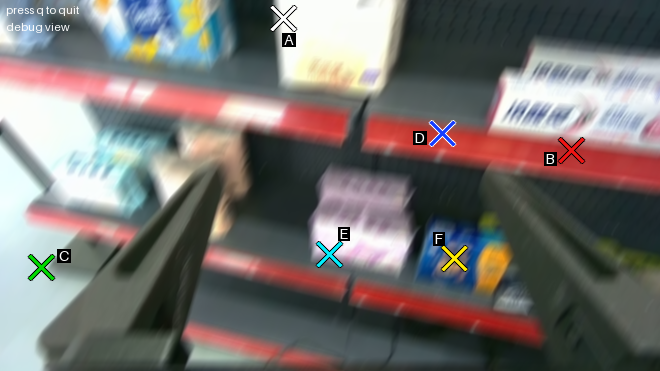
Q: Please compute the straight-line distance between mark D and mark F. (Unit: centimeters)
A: 31.4 cm
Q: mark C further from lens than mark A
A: yes
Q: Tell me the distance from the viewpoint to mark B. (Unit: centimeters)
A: 40.2 cm
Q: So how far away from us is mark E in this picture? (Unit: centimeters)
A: 72.2 cm
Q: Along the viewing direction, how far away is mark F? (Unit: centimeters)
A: 64.7 cm
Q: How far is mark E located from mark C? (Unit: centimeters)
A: 117.3 cm
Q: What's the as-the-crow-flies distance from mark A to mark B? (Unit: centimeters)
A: 39.5 cm
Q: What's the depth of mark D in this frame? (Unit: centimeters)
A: 42.7 cm
